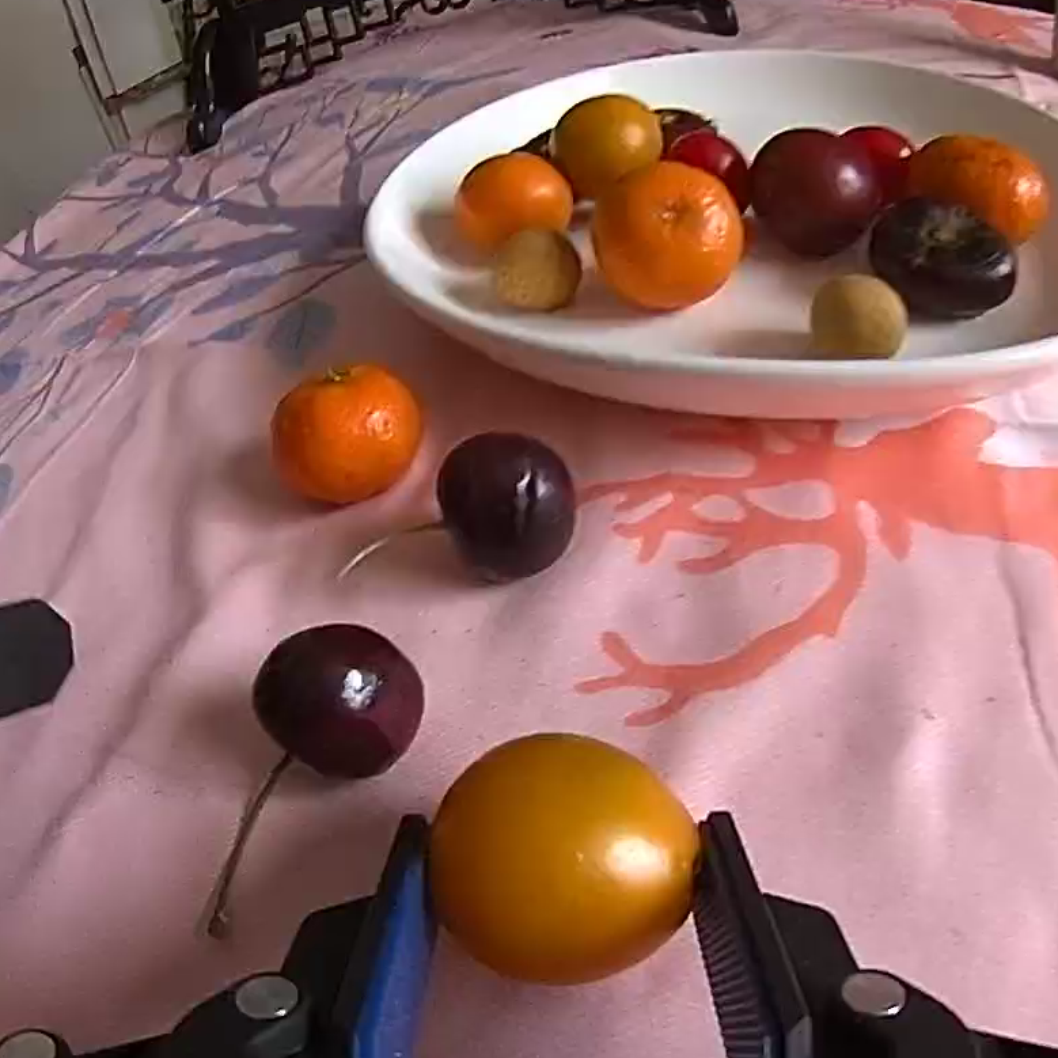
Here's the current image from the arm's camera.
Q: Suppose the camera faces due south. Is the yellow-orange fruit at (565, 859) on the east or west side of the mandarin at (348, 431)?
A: west
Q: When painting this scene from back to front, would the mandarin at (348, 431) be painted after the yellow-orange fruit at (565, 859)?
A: no
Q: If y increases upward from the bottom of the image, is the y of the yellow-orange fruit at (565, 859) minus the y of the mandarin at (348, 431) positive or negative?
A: negative
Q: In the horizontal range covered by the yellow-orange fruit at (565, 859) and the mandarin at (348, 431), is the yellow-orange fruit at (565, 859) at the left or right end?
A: right
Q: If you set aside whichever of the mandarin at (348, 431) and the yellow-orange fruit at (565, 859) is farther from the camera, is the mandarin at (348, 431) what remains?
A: no
